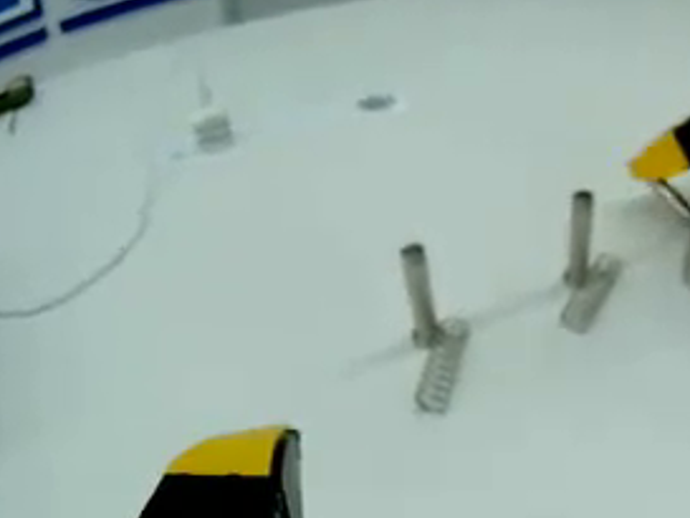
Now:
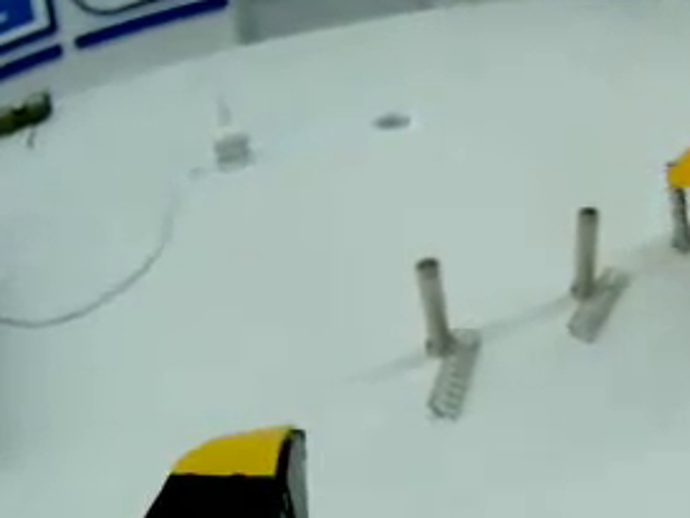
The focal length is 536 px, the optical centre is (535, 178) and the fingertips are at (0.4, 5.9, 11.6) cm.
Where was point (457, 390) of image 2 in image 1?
[444, 383]
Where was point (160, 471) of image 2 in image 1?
[154, 472]
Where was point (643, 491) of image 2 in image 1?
[638, 488]
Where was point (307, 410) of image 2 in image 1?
[295, 404]
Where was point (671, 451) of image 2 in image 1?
[666, 446]
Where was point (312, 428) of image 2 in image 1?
[305, 427]
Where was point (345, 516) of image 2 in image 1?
[332, 515]
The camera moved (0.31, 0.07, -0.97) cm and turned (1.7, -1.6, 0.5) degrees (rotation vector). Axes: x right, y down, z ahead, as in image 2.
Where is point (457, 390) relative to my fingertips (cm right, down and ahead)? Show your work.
Match in image 1: (444, 383)
Lens distortion: too large to triangulate
Depth by eye ≈ 25.3 cm
Right of the camera ≈ -4.0 cm
Down from the camera ≈ 10.7 cm
From the fingertips = (right, down, depth) − fingertips = (-4.0, 10.7, 25.3) − (0.4, 5.9, 11.6) = (-4.4, 4.8, 13.7) cm
Is that point where the fingertips would close? no
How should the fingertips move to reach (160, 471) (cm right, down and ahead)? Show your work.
Match in image 1: (154, 472)
Lens distortion: too large to triangulate
Depth by eye ≈ 18.8 cm
Right of the camera ≈ -18.7 cm
Down from the camera ≈ 14.6 cm
From the fingertips = (right, down, depth) − fingertips = (-18.7, 14.6, 18.8) − (0.4, 5.9, 11.6) = (-19.1, 8.7, 7.2) cm
Is that point where the fingertips would close? no
